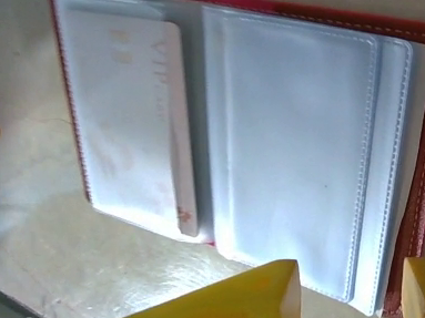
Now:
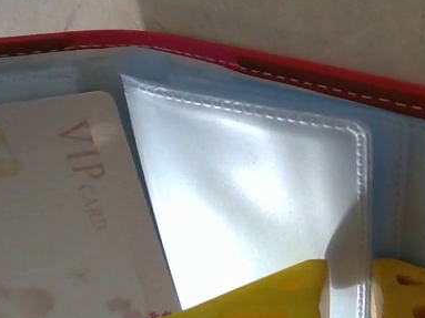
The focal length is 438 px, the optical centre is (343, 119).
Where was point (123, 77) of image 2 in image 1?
[205, 14]
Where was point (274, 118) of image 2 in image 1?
[316, 34]
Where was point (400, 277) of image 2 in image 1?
on the gripper
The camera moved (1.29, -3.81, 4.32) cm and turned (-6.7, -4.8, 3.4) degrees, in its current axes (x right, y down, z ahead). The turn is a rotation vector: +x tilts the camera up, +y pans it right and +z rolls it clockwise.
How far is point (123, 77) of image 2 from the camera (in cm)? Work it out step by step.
Same point in image 1: (205, 14)
Lens distortion: small
Without the rotation = (205, 14) rotated by (6.7, 4.8, -3.4) degrees = (233, -31)
Disparity in x = 233 - 123 = 110 px
Pixels from centre = 233 - 343 = -110 px
Depth = (focal length × move right - pixels from centre × move ahead) / disparity = (438 × 1.29 - (-110) × 4.32) / 110 = (565.02 - (-475.2)) / 110 = 1040.22 / 110 = 9.5 cm
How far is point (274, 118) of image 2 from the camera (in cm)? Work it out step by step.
Same point in image 1: (316, 34)
Lens distortion: small
Without the rotation = (316, 34) rotated by (6.7, 4.8, -3.4) degrees = (346, -20)
Disparity in y = -20 - 118 = -138 px
Pixels from centre = -20 - 119 = -139 px
Depth = (focal length × move down - pixels from centre × move ahead) / disparity = (438 × (-3.81) - (-139) × 4.32) / (-138) = (-1668.78 - (-600.48)) / (-138) = -1068.3 / (-138) = 7.7 cm
